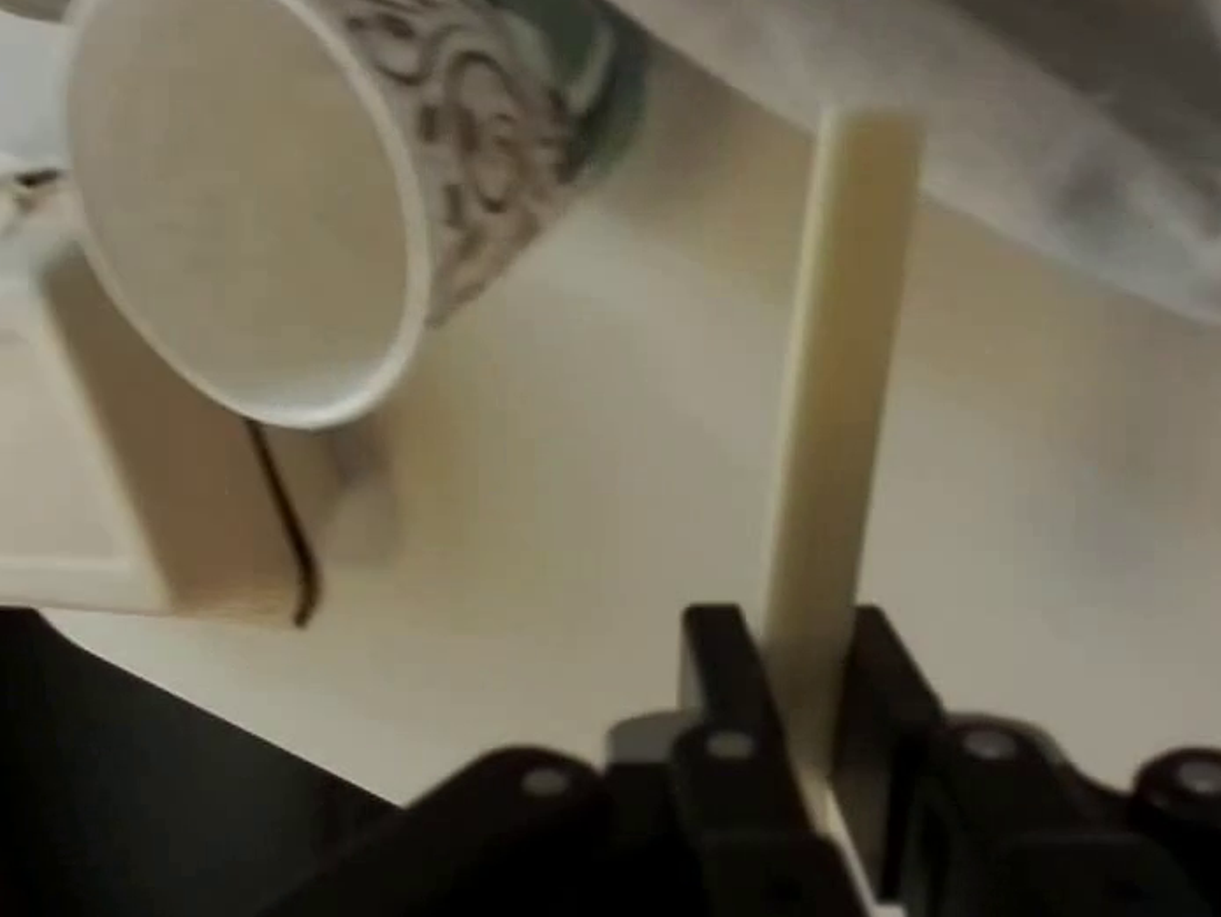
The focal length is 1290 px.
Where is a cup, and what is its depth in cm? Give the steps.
Location: (343, 166)
Endpoints: (75, 188), (594, 177)
Span in pixels = sqrt((594 - 75)**2 + (188 - 177)**2) = 519 px
Real span ~ 10.7 cm
Depth = focal length * real span / span in pixels = 1290 * 10.7 / 519 = 26.6 cm
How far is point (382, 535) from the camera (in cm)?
44.7
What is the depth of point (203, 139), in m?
0.270
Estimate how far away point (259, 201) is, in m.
0.286
